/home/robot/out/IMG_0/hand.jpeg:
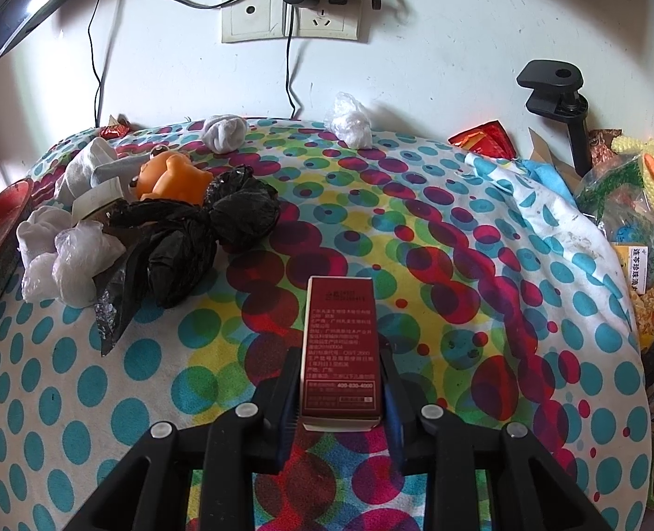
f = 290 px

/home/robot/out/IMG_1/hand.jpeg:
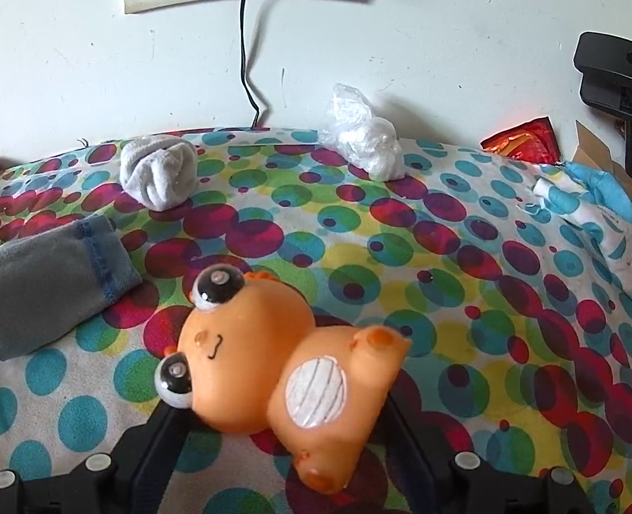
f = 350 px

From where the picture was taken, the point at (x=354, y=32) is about 23 centimetres away.
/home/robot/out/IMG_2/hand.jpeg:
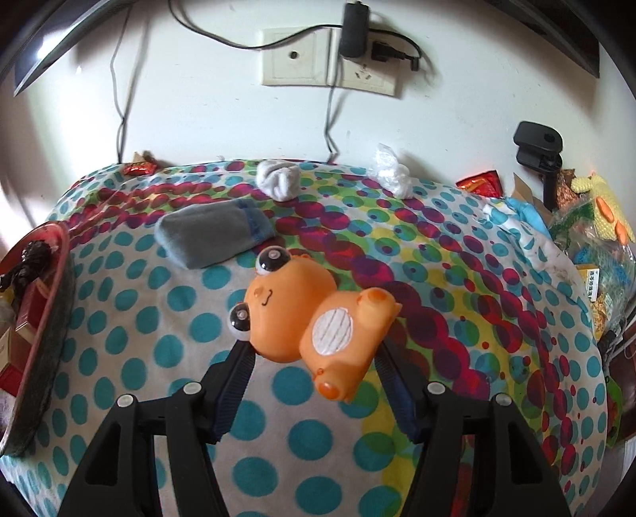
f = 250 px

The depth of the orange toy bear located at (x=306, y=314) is 10 centimetres.
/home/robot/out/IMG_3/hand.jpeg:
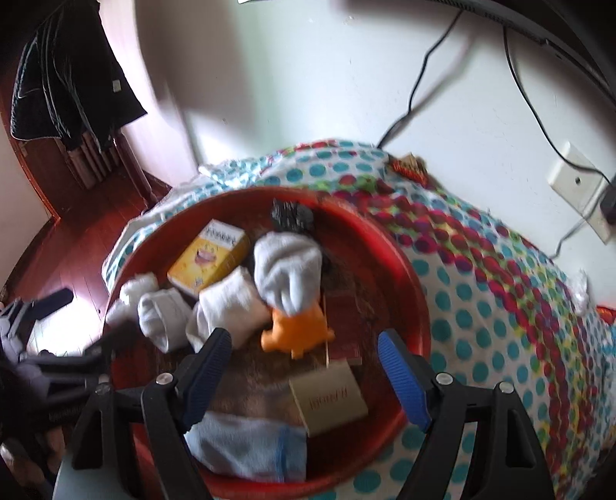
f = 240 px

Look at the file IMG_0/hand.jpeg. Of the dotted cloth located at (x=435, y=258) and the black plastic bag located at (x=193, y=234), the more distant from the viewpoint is the dotted cloth.
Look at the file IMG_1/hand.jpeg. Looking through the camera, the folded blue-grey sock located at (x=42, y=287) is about 12 centimetres away.
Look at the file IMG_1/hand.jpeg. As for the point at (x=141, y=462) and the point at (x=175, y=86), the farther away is the point at (x=175, y=86).
